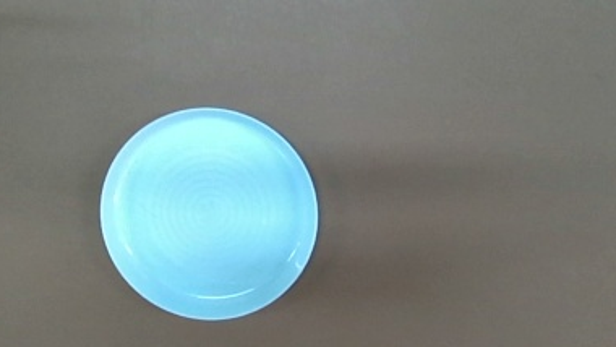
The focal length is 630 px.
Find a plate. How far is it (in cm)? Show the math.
Position in the image: (208, 211)
Edges: (101, 214), (316, 214)
Apparent size = 316 - 101 = 215 px
True size ~ 18.5 cm
Depth = focal length * true size / apparent size = 630 * 18.5 / 215 = 54.2 cm
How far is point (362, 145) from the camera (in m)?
0.536
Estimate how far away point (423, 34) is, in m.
0.515
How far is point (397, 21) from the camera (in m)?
0.513
